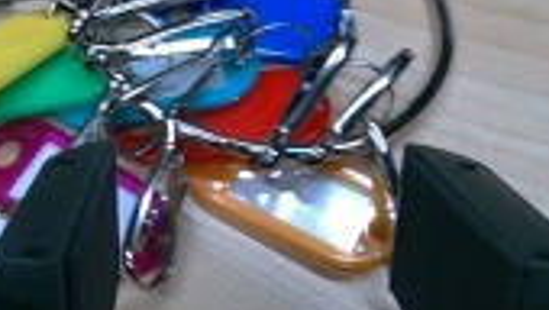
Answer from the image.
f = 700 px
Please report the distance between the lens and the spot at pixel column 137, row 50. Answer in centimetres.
15.0 centimetres.
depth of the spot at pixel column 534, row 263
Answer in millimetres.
74 millimetres.
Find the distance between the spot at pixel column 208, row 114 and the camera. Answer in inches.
6.0 inches.
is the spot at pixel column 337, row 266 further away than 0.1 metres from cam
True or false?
True.
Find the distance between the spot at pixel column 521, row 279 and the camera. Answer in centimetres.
7.5 centimetres.
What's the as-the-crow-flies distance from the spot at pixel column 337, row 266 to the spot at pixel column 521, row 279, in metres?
0.071 metres.
